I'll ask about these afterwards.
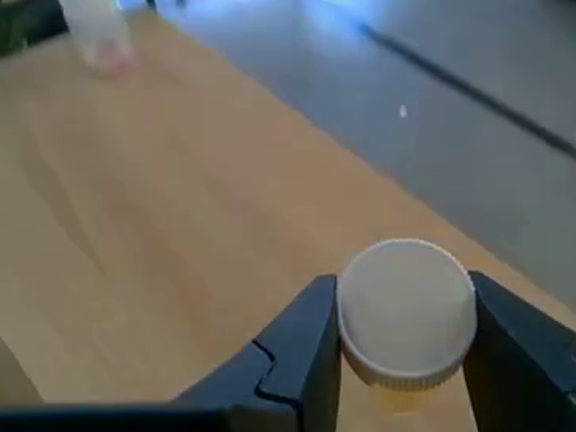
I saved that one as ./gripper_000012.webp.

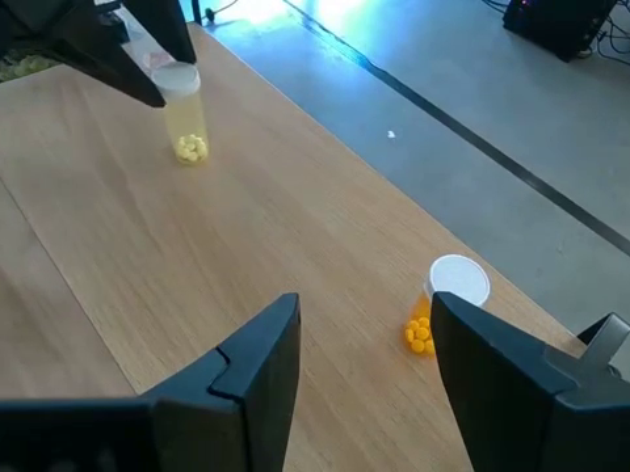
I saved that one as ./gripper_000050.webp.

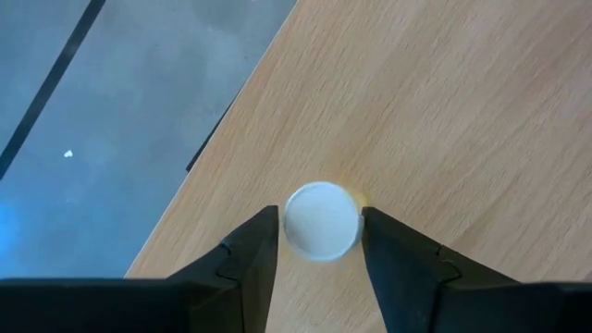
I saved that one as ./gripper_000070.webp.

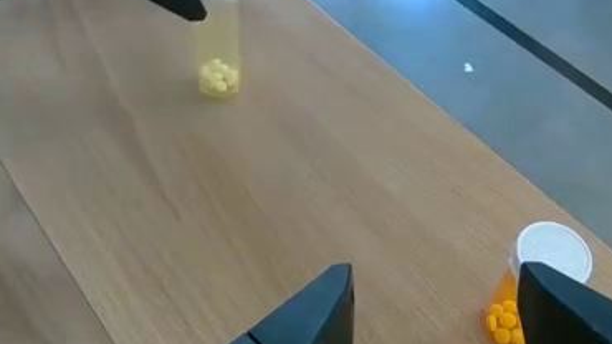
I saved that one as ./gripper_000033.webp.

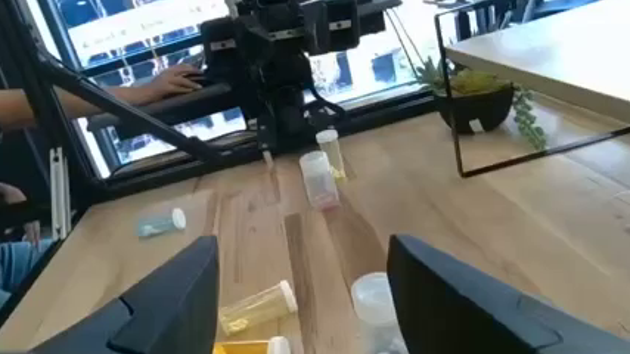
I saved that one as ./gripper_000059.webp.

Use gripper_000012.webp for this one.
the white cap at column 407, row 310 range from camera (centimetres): 8.9
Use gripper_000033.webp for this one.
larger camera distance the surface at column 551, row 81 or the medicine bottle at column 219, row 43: surface at column 551, row 81
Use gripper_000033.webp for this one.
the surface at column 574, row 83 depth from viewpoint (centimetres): 164.1
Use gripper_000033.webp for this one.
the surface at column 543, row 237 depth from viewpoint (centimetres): 16.9
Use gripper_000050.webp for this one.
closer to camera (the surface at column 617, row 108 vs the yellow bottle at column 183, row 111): yellow bottle at column 183, row 111
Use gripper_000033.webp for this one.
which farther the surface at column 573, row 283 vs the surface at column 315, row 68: surface at column 315, row 68
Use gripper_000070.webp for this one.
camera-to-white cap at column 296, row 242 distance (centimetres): 9.8
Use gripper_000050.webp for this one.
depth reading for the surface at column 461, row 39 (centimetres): 219.3
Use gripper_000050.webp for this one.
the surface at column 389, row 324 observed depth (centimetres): 23.1
